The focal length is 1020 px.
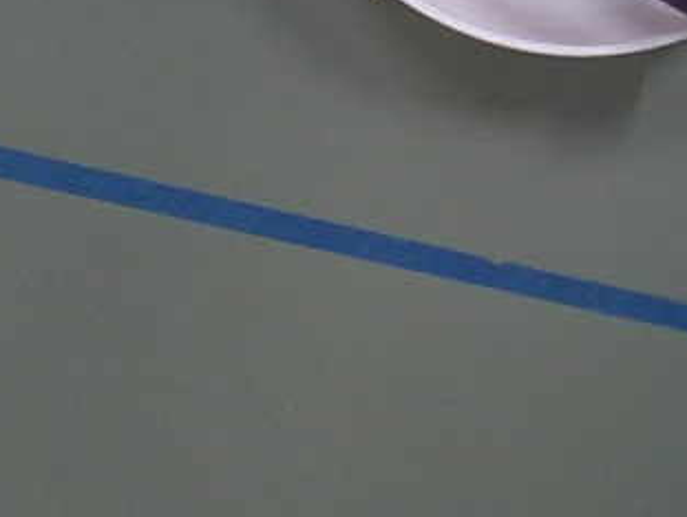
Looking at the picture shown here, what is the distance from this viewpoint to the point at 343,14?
345 millimetres

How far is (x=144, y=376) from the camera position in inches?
13.27

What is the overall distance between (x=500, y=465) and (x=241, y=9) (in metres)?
0.172

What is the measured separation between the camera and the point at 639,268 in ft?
1.091

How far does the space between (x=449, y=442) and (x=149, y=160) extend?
134mm

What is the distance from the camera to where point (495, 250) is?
1.101ft

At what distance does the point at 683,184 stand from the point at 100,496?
21.4 cm

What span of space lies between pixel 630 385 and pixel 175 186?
0.162 m

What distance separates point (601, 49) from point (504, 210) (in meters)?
0.062

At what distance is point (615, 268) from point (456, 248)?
0.053m

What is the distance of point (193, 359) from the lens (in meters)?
0.337

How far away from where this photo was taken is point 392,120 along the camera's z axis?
0.341 meters

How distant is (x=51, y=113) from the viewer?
34.7 cm

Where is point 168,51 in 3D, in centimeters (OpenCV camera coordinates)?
(-5.6, -6.8, 34.7)

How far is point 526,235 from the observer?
1.101 feet

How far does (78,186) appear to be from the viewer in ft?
1.130

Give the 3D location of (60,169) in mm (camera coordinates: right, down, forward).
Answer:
(-90, -29, 345)

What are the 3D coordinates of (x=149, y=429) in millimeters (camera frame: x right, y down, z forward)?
(-61, 54, 335)
